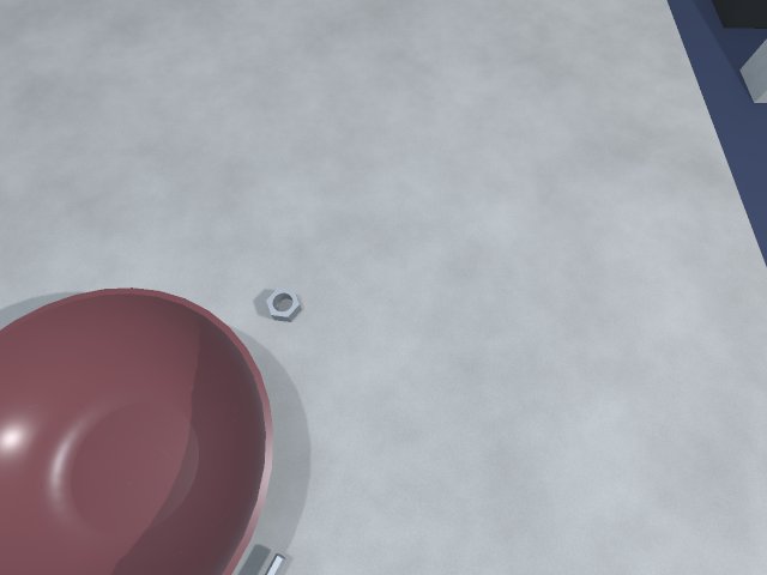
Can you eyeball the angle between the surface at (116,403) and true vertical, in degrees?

85 deg

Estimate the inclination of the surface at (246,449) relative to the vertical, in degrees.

43 deg

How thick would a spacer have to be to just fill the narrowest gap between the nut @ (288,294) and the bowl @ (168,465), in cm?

3.4 cm

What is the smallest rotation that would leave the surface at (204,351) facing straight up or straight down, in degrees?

52 deg

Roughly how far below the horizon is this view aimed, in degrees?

66 deg

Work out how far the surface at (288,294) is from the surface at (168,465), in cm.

10.1 cm

